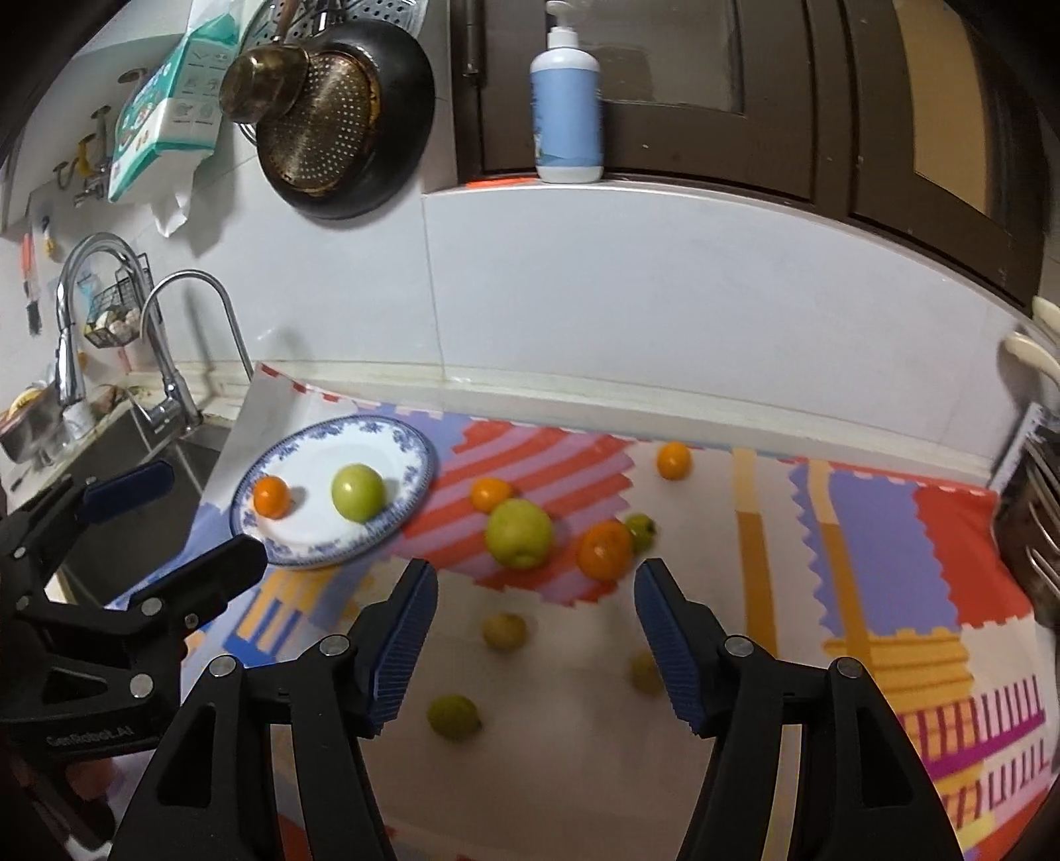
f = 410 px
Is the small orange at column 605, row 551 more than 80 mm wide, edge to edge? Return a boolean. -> False
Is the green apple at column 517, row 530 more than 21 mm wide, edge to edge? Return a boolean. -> True
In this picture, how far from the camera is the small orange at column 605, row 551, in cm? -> The small orange at column 605, row 551 sits about 26.2 cm away.
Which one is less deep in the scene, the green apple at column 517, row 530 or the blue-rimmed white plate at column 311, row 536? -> That's the green apple.
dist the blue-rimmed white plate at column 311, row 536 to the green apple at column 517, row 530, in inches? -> They're about 7.5 in apart.
